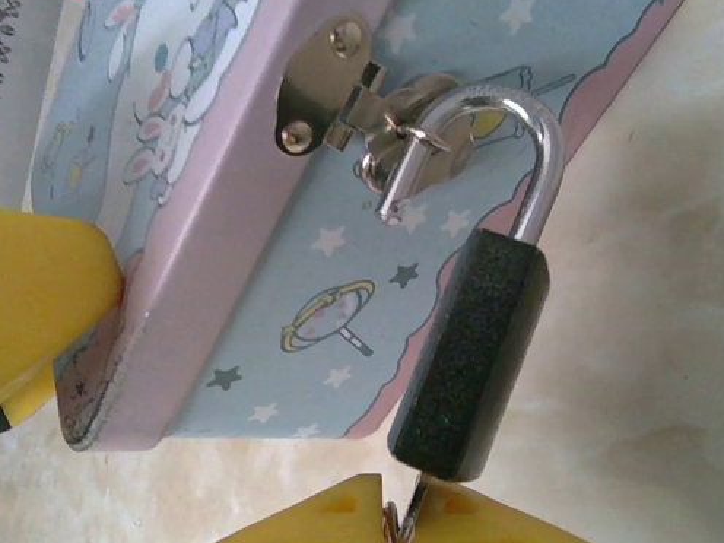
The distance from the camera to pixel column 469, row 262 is 7.0cm.
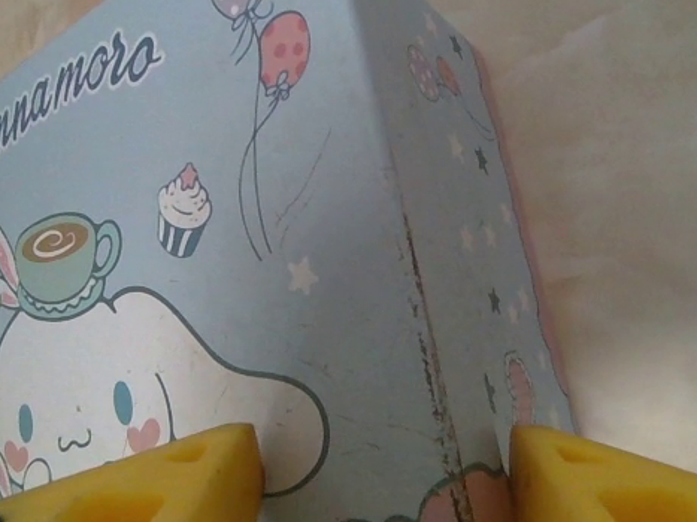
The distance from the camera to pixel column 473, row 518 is 7.5cm.
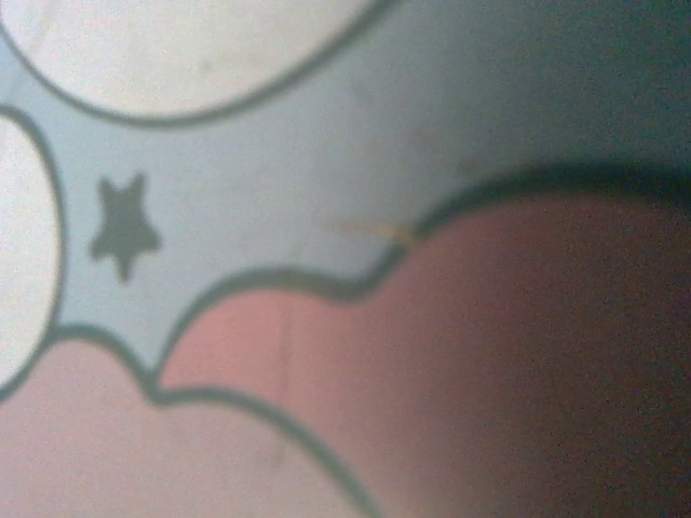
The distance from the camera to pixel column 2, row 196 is 12.7cm.
